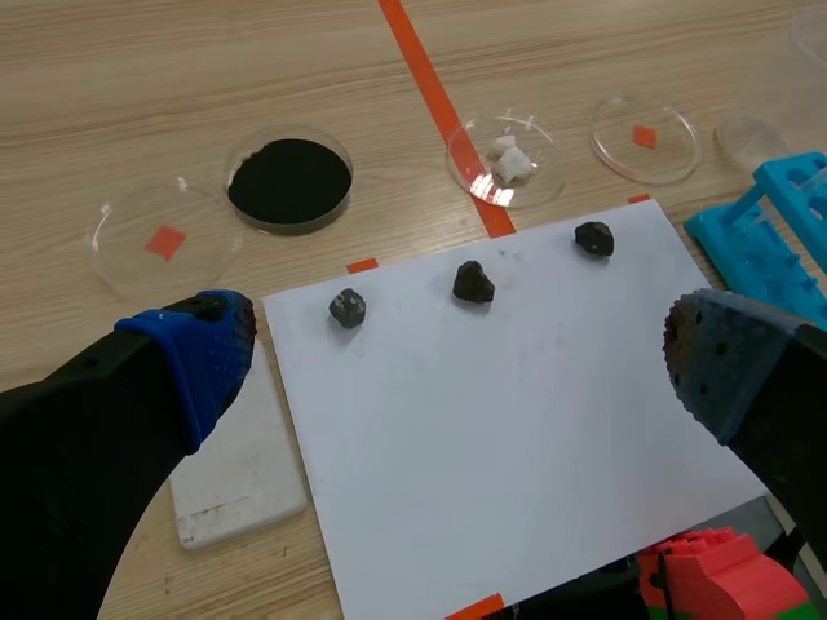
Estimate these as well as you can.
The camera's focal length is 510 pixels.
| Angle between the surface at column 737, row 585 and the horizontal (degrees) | 42 |
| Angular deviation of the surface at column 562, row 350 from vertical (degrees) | 90 |
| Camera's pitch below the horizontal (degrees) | 63 |
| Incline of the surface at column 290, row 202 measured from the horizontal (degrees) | 3 |
